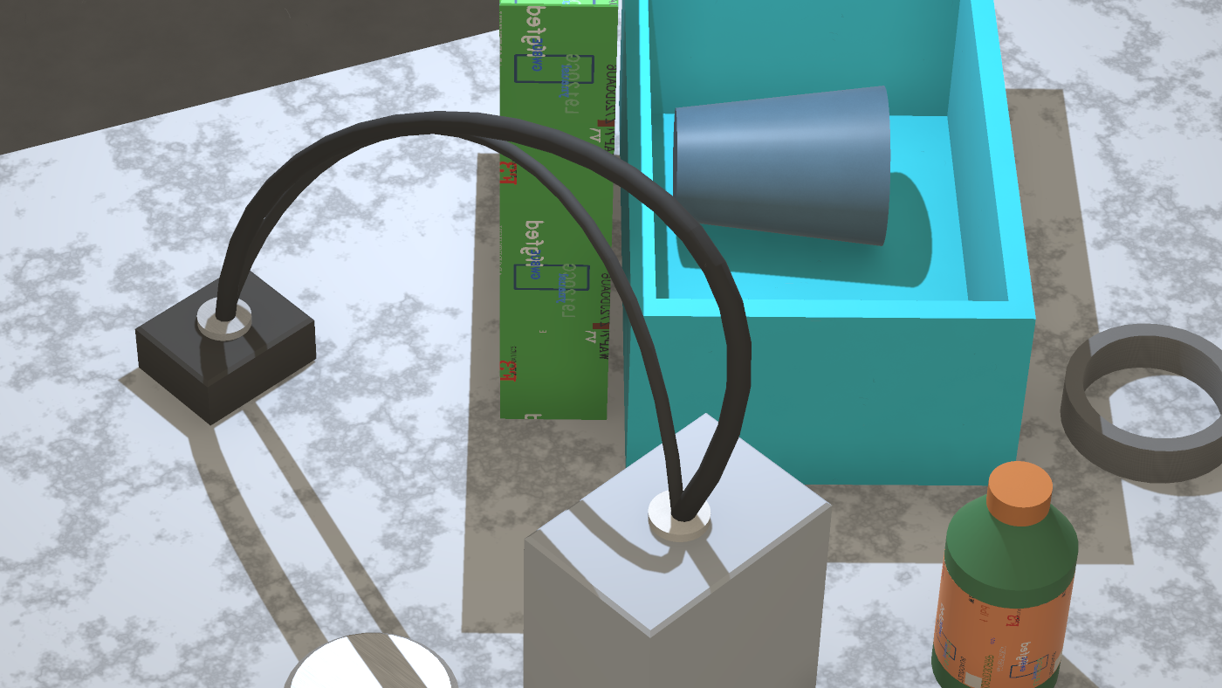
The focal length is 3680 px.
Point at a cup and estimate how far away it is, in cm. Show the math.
Pixel: (788, 164)
Edges: (673, 165), (889, 165)
Size in the image = 889 - 673 = 216 px
Physical size ~ 11.6 cm
Distance from the camera = focal length * physical size / size in the image = 3680 * 11.6 / 216 = 197.6 cm
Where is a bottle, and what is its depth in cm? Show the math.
Pixel: (1005, 586)
Edges: (942, 569), (1071, 585)
Size in the image = sqrt((1071 - 942)**2 + (585 - 569)**2) = 130 px
Physical size ~ 6.2 cm
Distance from the camera = focal length * physical size / size in the image = 3680 * 6.2 / 130 = 175.5 cm
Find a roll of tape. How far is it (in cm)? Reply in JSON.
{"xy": [1124, 444], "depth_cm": 189.4}
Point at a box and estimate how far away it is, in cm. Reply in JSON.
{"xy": [536, 229], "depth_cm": 183.6}
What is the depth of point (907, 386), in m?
1.852
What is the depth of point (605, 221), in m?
1.832
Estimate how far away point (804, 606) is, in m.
1.735
